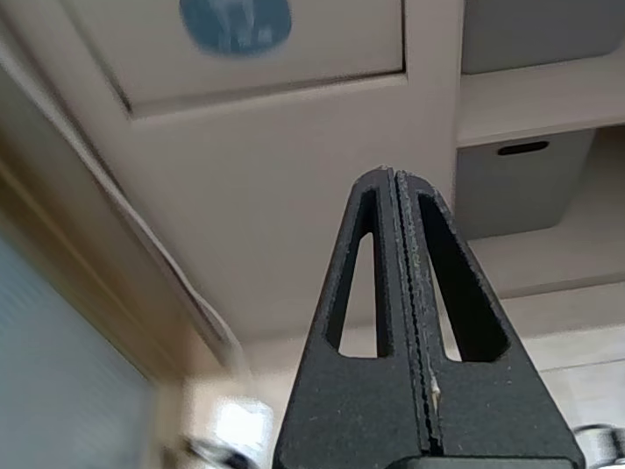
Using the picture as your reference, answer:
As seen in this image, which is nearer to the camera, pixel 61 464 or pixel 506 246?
pixel 61 464

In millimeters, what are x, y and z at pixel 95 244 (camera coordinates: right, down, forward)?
(-261, 10, 702)

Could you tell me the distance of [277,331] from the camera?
3.372ft

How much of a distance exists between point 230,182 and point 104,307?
242 mm

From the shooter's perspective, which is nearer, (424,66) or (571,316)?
(424,66)

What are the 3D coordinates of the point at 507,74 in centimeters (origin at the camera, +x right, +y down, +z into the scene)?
(25.8, -21.3, 73.1)

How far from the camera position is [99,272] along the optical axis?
734mm

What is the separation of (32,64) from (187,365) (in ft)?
2.004

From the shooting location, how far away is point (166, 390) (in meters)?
0.958

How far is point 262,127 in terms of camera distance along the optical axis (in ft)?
2.049

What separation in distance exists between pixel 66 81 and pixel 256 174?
0.229 m

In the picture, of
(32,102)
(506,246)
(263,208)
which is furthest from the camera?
(506,246)

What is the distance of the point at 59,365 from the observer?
2.190ft

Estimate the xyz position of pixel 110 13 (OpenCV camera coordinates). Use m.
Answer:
(-0.179, -0.197, 0.506)

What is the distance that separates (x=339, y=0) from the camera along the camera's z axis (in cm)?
51.6

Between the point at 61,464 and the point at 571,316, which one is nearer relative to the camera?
the point at 61,464

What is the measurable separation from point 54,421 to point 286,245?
35.2 centimetres

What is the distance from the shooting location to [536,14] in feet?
2.161

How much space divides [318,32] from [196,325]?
0.537m

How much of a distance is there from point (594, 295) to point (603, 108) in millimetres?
446

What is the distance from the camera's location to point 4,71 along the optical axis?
1.627 feet

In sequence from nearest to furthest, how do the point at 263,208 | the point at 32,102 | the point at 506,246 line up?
the point at 32,102 < the point at 263,208 < the point at 506,246

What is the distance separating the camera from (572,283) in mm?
1005
